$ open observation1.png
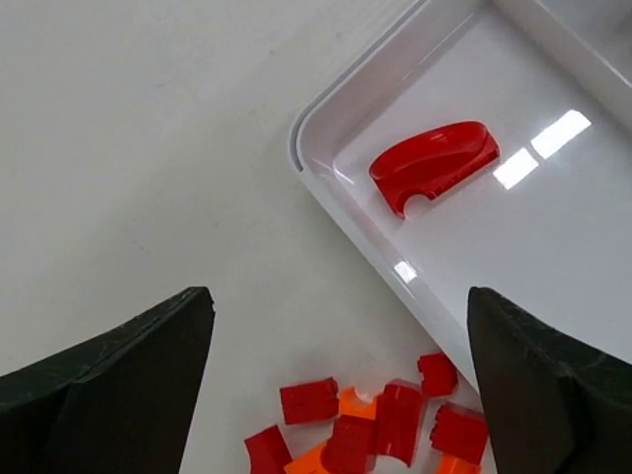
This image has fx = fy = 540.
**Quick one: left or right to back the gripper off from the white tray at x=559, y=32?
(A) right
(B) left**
(B) left

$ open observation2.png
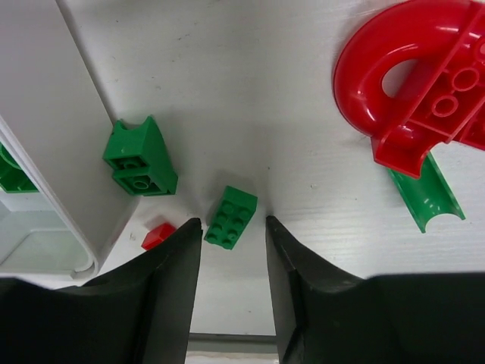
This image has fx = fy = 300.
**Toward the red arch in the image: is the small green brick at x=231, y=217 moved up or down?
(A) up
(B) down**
(A) up

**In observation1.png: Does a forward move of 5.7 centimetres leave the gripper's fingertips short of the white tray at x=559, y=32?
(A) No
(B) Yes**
(B) Yes

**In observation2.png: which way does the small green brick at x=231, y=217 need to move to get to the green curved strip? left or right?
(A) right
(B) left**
(A) right

